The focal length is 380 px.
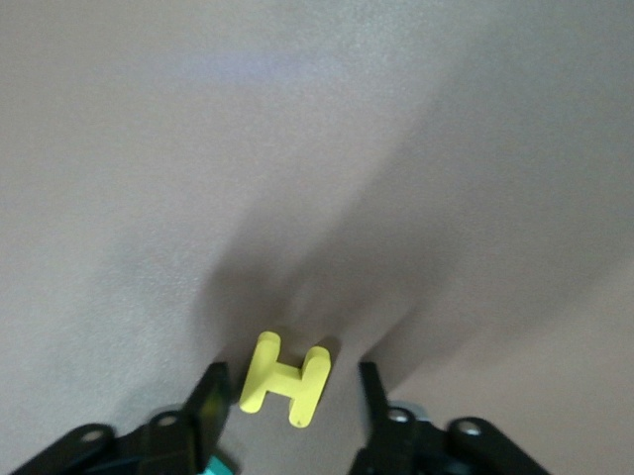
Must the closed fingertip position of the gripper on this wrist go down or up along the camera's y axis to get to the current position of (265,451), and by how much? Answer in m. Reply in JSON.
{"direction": "down", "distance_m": 0.030}

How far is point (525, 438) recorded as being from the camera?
15.9 centimetres

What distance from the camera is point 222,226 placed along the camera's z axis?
0.141 metres

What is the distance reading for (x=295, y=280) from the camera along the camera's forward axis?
0.145 metres

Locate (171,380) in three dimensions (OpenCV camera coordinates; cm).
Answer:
(-5.9, 5.7, 15.3)

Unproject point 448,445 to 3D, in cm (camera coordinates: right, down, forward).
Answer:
(3.6, 5.8, 10.6)

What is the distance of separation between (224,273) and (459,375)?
10.1cm

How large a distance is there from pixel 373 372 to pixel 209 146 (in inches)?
4.05

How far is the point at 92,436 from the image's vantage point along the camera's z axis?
0.339 feet

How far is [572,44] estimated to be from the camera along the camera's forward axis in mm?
129

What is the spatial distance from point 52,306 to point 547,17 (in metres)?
0.207

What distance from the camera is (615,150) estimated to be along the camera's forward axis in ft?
0.447

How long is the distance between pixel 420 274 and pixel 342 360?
0.150ft

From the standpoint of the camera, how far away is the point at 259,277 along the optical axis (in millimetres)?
145

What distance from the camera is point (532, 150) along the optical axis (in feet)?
0.447

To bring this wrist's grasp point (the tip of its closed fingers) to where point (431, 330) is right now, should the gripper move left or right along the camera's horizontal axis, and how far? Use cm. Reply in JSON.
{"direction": "right", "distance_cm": 5.5}

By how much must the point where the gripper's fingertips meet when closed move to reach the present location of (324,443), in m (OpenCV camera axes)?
(0.013, 0.026, -0.005)

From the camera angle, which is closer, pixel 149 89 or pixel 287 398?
pixel 149 89

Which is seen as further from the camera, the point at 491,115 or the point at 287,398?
the point at 287,398

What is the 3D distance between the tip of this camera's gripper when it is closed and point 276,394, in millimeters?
12

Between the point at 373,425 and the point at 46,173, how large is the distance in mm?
141

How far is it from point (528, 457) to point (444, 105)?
108 millimetres

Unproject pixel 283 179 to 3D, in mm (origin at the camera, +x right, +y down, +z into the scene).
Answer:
(-13, -21, 138)

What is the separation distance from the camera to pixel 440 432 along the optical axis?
11.2cm
